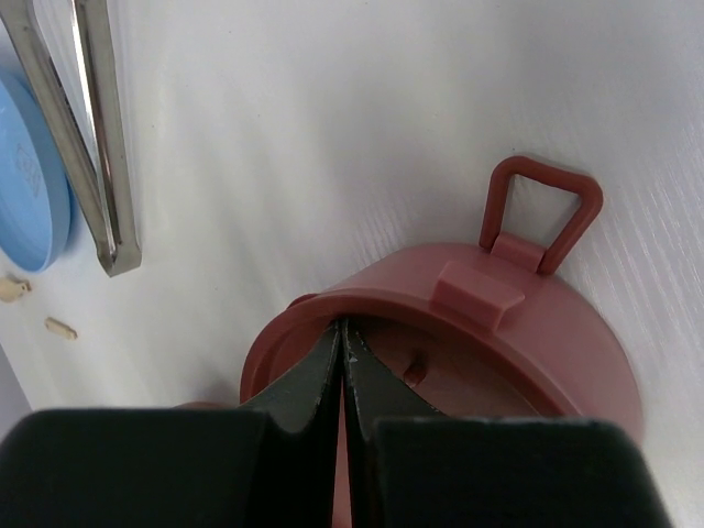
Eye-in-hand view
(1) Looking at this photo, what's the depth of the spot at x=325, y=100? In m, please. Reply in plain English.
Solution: In this image, the depth of the spot at x=325, y=100 is roughly 0.204 m.
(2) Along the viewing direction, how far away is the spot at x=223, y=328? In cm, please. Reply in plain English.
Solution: The range from the camera to the spot at x=223, y=328 is 30.7 cm.
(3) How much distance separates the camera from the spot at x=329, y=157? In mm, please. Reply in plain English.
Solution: The camera sees the spot at x=329, y=157 at a depth of 212 mm.
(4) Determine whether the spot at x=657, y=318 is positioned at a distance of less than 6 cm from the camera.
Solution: no
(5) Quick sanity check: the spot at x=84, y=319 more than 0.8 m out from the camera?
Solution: no
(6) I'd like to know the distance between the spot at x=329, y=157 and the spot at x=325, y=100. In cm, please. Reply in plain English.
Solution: The distance of the spot at x=329, y=157 from the spot at x=325, y=100 is about 2.7 cm.
